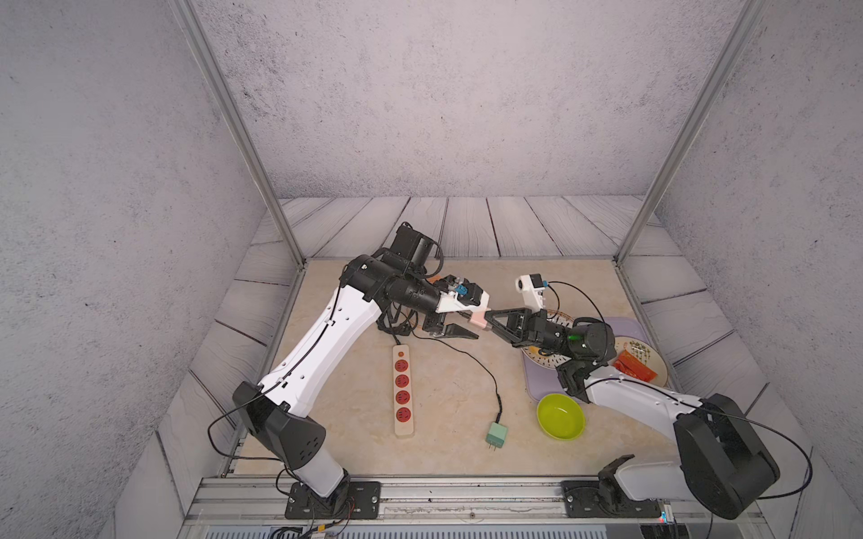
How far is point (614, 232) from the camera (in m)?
1.186
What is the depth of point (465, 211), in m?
1.121
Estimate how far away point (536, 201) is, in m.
1.092
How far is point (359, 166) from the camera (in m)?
1.002
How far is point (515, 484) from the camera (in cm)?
77.7
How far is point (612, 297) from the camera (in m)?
1.124
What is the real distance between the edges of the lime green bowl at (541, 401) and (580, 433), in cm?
11.7
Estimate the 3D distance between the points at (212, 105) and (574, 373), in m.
1.011
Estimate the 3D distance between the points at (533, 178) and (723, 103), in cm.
46.6
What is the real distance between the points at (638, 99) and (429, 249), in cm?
71.8
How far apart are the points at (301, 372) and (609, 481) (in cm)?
60.9
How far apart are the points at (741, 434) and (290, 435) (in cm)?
57.6
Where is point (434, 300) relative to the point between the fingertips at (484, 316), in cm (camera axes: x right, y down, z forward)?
-9.3, -3.2, -5.2
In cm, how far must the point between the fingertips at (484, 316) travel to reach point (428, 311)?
11.5
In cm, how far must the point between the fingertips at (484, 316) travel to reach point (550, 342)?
13.5
